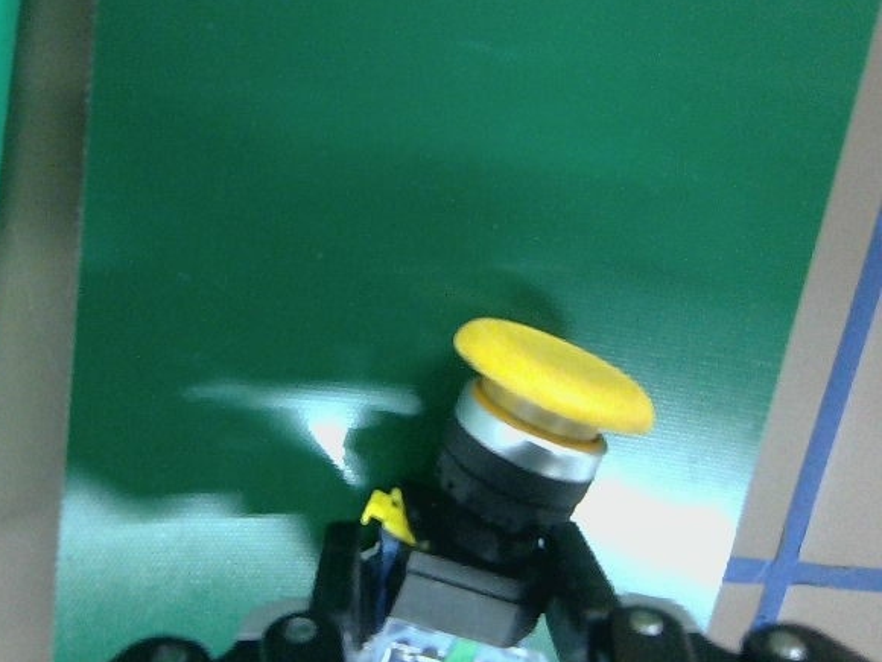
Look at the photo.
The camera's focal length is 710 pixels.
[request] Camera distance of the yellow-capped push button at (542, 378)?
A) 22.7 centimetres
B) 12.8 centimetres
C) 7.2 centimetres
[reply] B
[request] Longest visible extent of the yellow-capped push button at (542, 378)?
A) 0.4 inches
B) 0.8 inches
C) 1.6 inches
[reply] C
